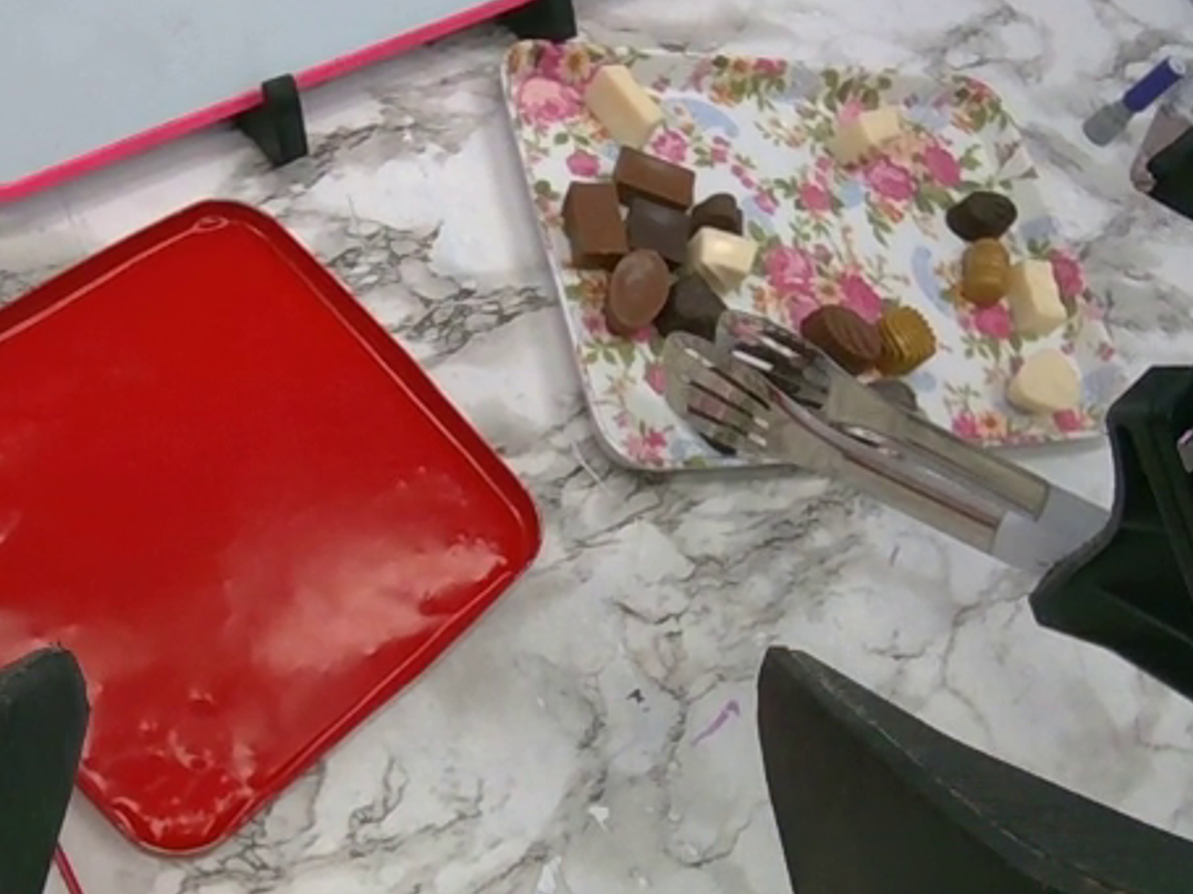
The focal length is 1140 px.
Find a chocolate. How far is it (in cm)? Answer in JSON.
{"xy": [651, 176], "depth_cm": 49.4}
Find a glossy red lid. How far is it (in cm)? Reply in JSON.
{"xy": [171, 483], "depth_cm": 39.0}
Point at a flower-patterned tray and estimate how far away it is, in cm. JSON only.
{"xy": [850, 229], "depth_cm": 54.6}
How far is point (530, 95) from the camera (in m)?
0.51
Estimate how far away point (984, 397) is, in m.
0.53
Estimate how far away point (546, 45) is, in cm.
51.0
